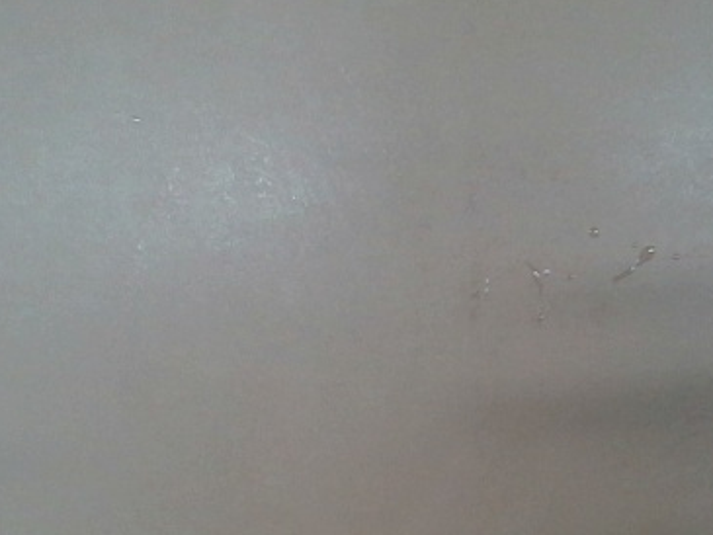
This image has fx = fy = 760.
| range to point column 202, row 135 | 59.6 cm |
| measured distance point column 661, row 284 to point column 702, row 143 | 11.0 cm |
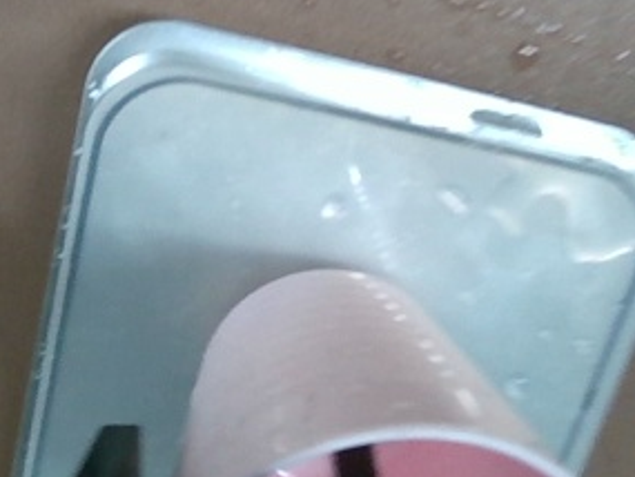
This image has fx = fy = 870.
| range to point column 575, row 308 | 21.2 cm |
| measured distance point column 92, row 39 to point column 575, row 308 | 13.7 cm |
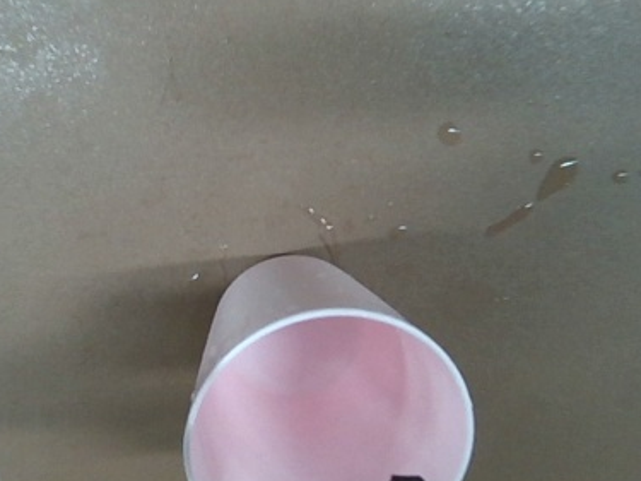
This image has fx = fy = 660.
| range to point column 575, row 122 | 25.1 cm |
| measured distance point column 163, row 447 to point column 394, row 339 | 10.4 cm |
